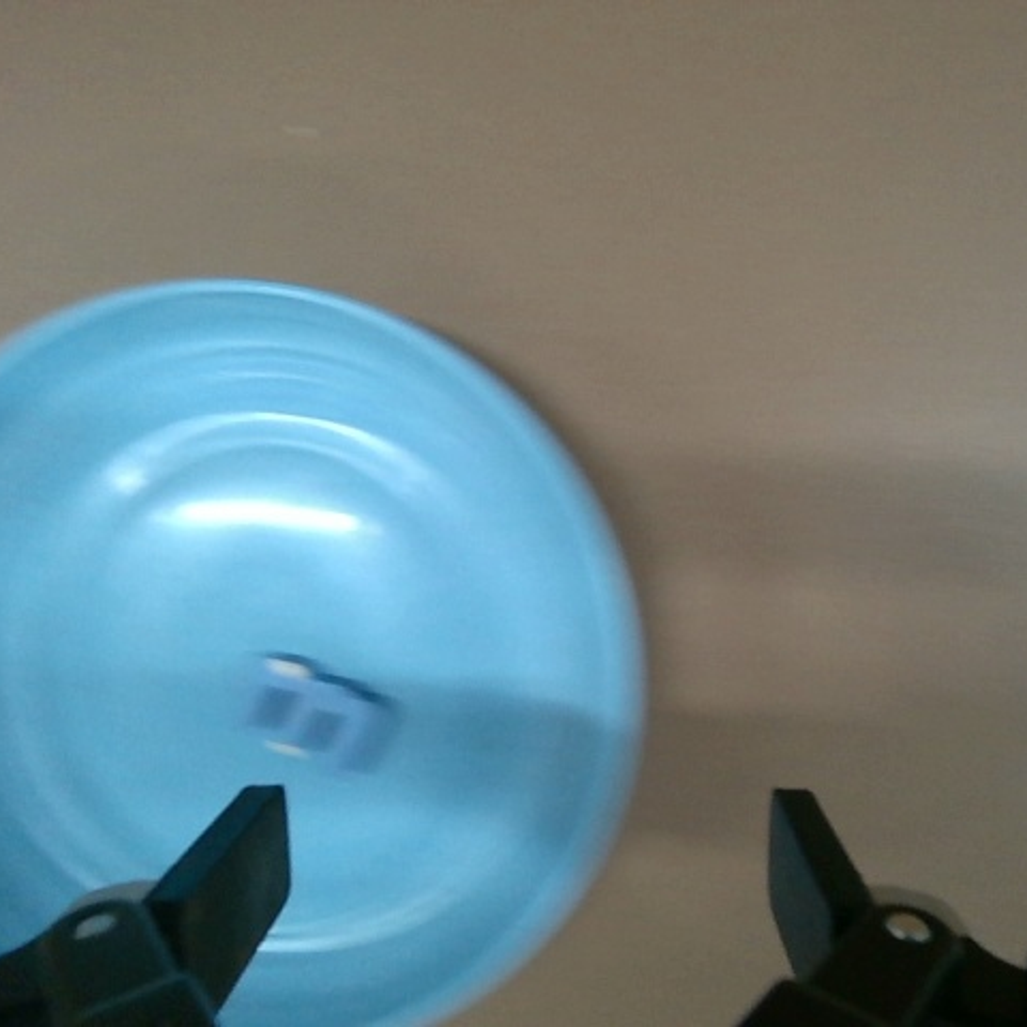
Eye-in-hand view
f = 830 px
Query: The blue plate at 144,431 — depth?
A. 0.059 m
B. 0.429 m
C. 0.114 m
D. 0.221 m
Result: D
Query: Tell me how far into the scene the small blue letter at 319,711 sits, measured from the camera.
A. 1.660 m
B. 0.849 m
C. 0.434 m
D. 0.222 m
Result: D
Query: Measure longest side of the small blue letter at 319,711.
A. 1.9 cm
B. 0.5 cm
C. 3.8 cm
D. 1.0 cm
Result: C
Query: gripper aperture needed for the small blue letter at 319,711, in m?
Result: 0.024 m
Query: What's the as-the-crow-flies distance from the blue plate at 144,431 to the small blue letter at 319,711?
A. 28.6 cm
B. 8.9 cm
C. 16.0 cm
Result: B
